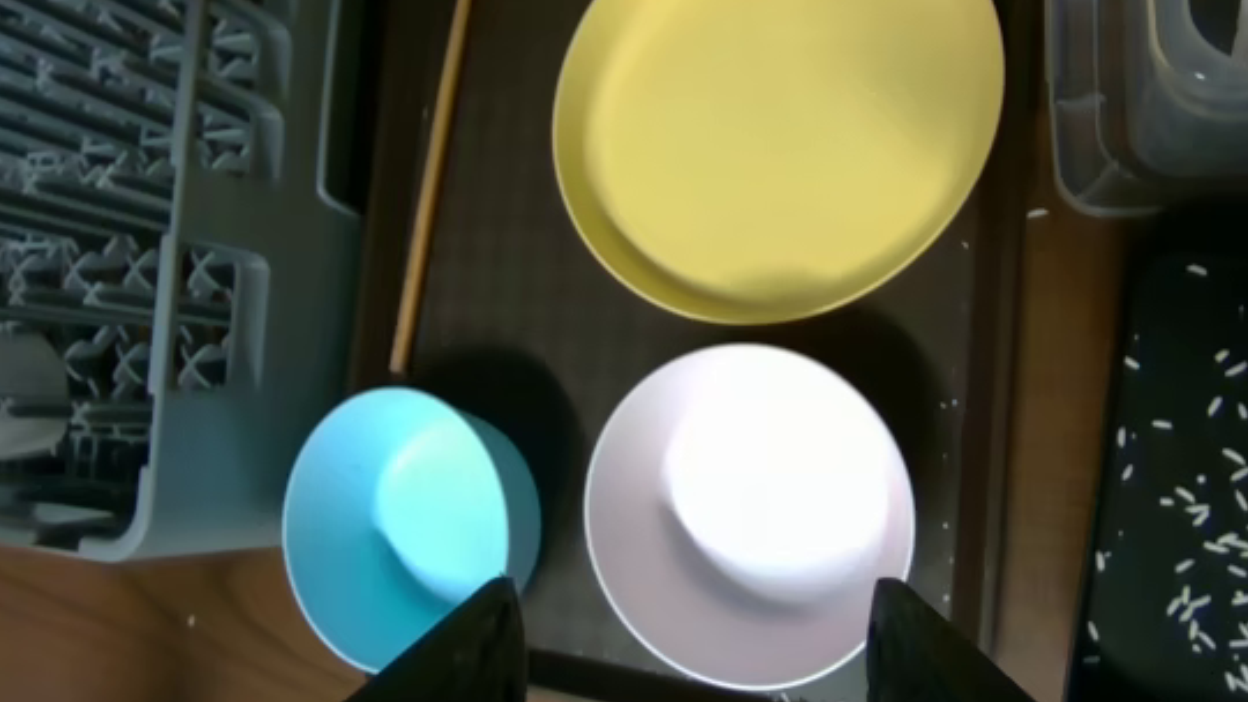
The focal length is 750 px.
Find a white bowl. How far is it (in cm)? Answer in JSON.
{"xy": [701, 587], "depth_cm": 30.8}
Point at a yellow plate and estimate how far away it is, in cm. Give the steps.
Location: (777, 98)
Opposite edges: (555, 139), (990, 139)
Size in the image = 990 − 555 = 435 px
Actual size ≈ 18.0 cm
Depth = focal length × actual size ÷ size in the image = 750 × 18.0 ÷ 435 = 31.0 cm
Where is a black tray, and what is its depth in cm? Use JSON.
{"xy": [1239, 310], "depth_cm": 25.4}
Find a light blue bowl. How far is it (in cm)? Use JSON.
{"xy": [412, 497], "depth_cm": 36.5}
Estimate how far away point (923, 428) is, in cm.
28.7
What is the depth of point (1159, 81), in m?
0.197
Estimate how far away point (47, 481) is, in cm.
42.7
